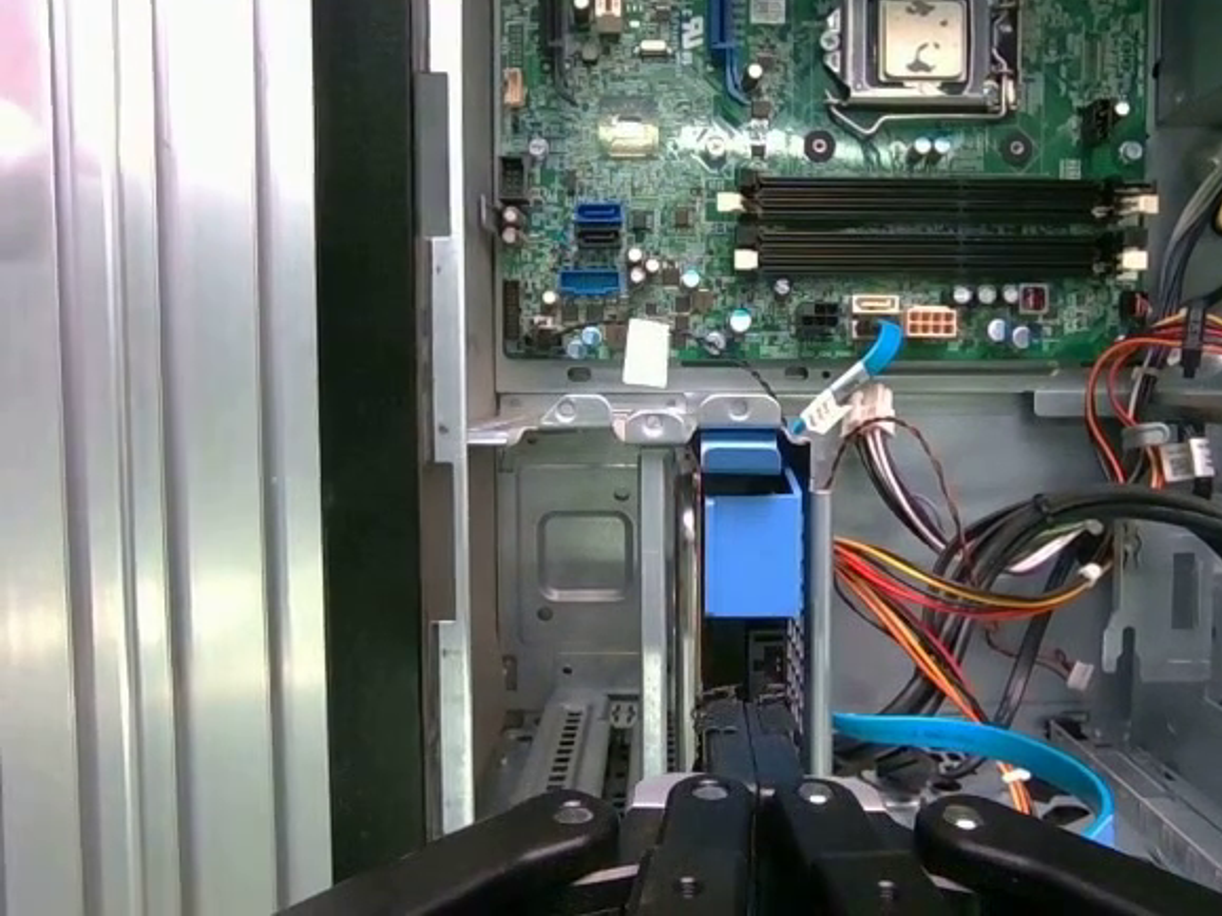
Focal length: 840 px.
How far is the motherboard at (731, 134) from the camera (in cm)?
31.9
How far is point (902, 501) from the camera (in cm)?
30.0
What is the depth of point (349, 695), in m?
0.161
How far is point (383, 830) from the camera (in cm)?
16.2
